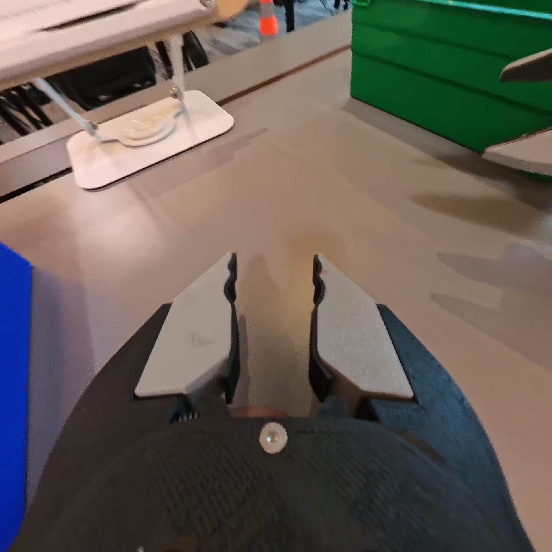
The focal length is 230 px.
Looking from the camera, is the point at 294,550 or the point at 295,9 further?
the point at 295,9

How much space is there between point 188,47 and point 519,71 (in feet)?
7.444

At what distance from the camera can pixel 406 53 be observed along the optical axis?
249mm

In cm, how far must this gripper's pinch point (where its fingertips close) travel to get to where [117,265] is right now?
17.1

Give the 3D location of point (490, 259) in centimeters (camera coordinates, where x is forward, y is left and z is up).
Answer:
(18.6, -17.2, 1.3)

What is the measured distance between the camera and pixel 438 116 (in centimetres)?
26.0

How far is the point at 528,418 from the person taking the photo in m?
0.133

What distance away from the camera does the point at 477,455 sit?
51 mm

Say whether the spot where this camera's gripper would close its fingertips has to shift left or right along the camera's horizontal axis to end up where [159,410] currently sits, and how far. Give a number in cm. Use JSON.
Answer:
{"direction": "left", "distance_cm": 2.9}

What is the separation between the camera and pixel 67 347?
187 mm

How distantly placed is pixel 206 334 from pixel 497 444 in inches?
6.77

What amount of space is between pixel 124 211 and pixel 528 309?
379mm

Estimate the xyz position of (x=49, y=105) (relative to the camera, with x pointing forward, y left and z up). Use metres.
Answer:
(2.290, 2.238, 1.690)

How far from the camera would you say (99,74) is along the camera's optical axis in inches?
51.85

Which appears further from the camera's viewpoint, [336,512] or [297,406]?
[297,406]

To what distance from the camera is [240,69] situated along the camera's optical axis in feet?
1.429

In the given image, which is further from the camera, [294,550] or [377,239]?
[377,239]

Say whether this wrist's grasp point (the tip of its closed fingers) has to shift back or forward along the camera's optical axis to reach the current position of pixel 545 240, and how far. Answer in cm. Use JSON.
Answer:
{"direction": "forward", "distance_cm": 3.6}

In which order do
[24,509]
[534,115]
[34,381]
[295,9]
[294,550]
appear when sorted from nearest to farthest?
[294,550], [24,509], [34,381], [534,115], [295,9]

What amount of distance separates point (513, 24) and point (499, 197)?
0.422ft

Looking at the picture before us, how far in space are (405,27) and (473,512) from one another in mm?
365

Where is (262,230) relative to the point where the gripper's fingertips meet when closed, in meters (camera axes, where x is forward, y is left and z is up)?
(0.076, 0.012, 0.030)

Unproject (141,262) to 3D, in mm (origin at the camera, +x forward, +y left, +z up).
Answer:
(224, 130, 13)

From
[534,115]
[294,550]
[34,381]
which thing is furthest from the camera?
[534,115]

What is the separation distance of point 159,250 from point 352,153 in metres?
0.242

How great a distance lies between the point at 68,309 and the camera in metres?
0.205

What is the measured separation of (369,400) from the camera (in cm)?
6.1
